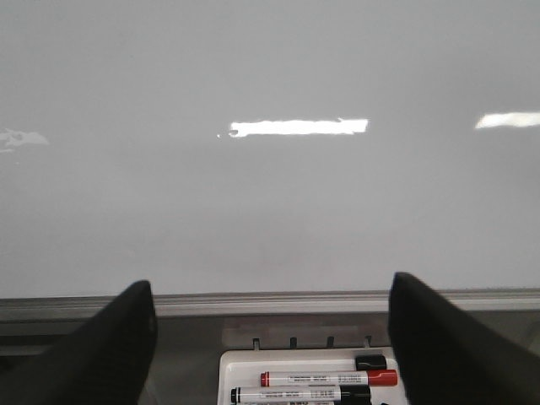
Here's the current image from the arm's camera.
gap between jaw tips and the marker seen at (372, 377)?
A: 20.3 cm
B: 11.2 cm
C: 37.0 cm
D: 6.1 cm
C
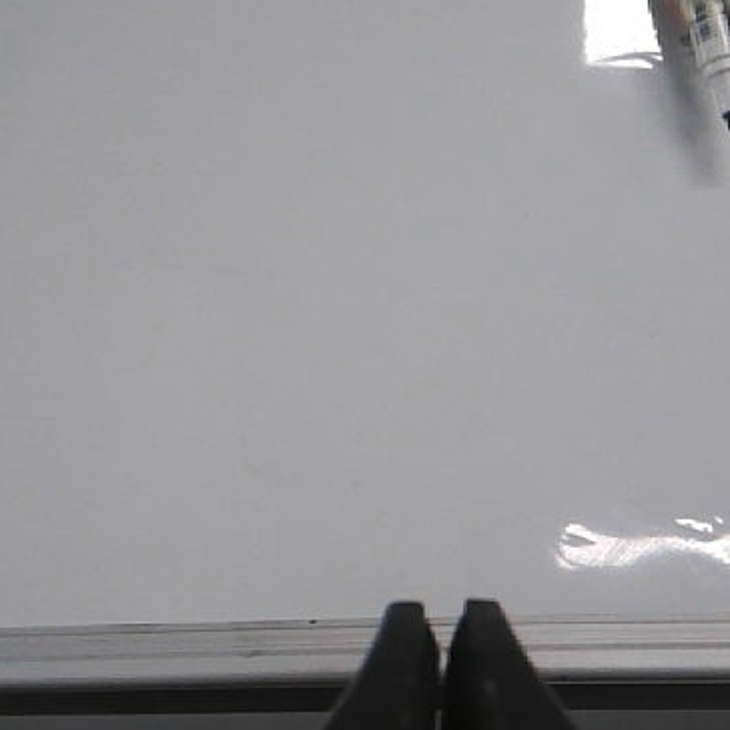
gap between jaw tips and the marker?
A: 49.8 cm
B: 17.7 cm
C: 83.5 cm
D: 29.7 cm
D
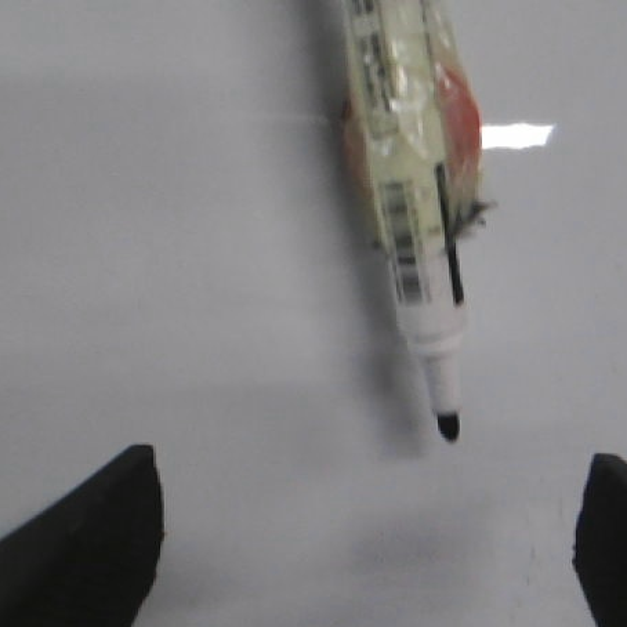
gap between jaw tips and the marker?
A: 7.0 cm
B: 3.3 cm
A
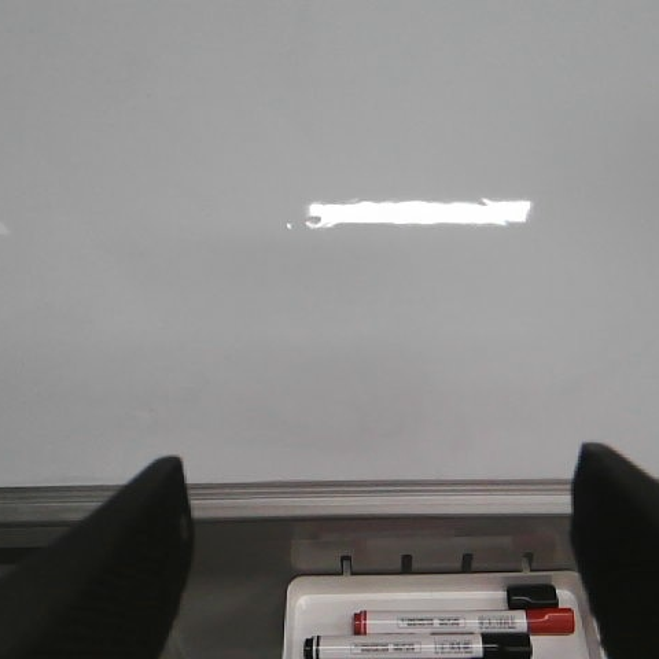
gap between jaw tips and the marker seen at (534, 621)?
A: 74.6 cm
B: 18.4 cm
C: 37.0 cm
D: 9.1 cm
C
